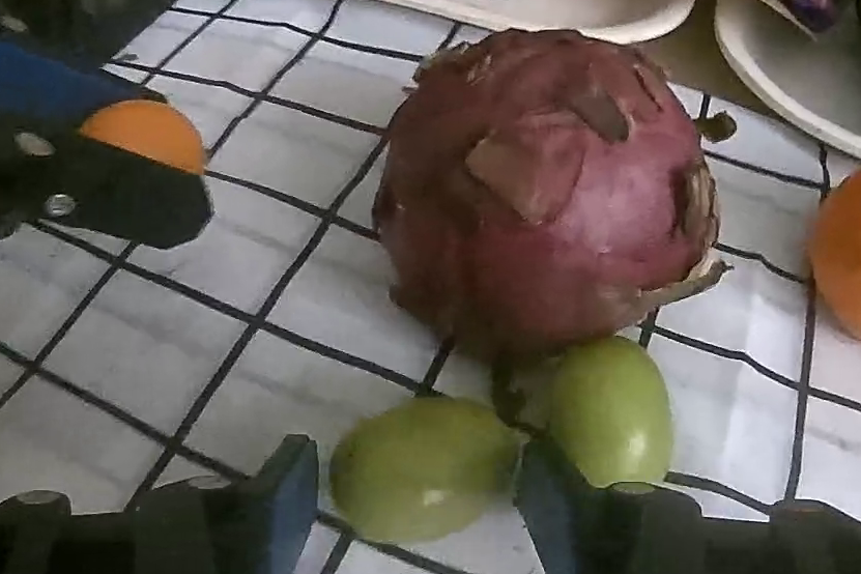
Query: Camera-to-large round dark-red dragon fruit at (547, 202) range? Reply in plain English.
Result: 143 millimetres or so.
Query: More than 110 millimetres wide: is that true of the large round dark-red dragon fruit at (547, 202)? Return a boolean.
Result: false
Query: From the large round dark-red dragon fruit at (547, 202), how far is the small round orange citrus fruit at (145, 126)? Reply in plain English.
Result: It comes to 88 millimetres.
